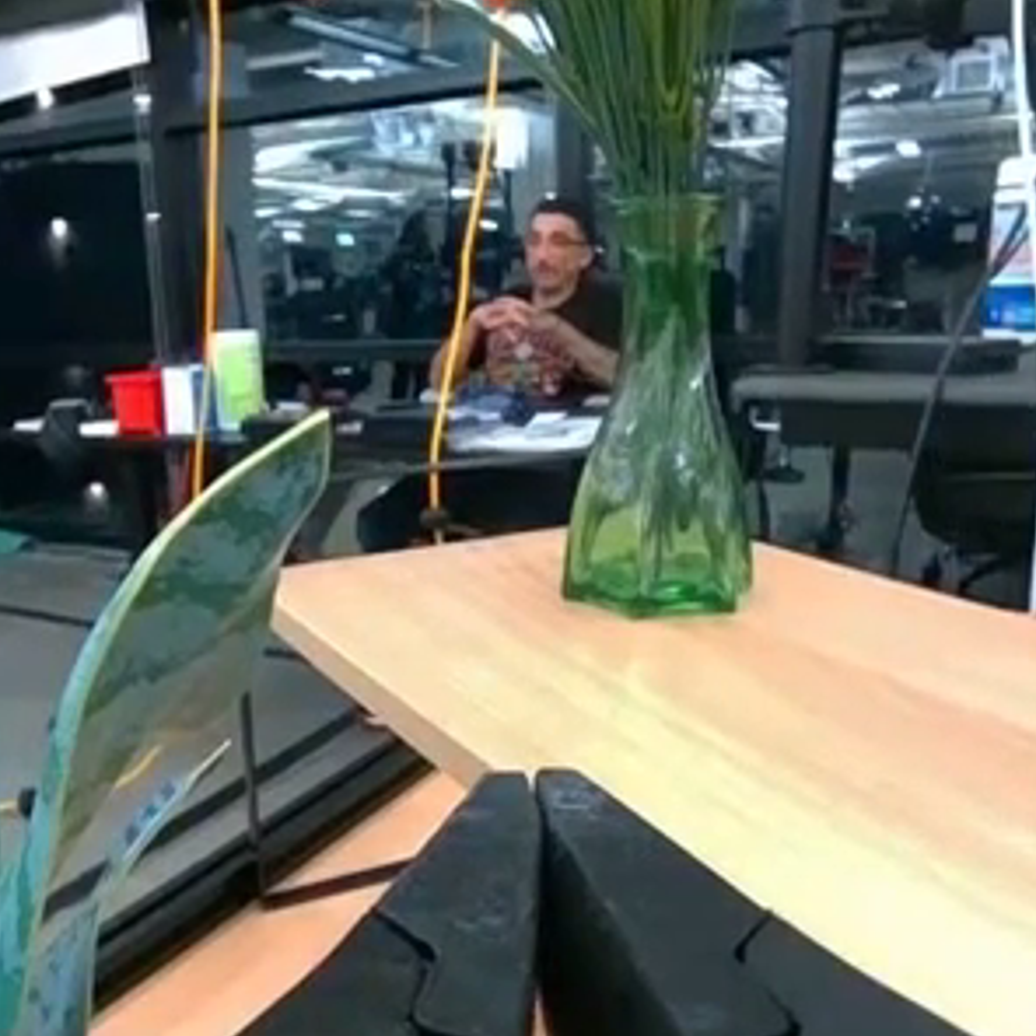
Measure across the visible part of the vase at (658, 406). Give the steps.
True size ≈ 12.8 cm
Edges: (658, 197), (658, 614)
Size in pixels = 614 − 197 = 417 px
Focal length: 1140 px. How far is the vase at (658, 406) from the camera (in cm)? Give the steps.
Depth = focal length × true size / size in pixels = 1140 × 12.8 / 417 = 35.0 cm
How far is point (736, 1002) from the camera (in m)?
0.06
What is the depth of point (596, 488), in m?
0.37
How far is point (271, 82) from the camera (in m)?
3.91
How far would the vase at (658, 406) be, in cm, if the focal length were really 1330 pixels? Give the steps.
Depth = focal length × true size / size in pixels = 1330 × 12.8 / 417 = 40.8 cm
